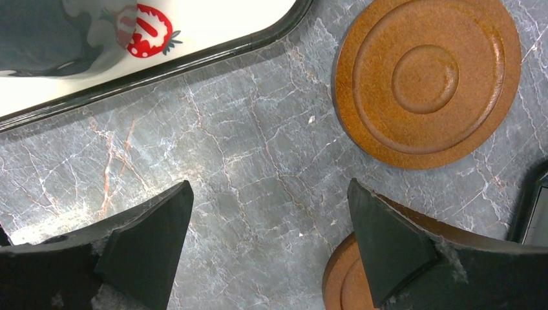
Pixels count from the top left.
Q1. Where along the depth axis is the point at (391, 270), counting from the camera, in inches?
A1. about 3.8 inches

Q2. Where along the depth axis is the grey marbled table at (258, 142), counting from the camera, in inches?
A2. about 7.1 inches

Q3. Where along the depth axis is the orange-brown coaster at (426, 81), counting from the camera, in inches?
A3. about 6.6 inches

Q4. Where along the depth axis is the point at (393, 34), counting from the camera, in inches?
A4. about 6.3 inches

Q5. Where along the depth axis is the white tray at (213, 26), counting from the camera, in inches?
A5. about 6.3 inches

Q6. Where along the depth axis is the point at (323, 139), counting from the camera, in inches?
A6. about 7.1 inches

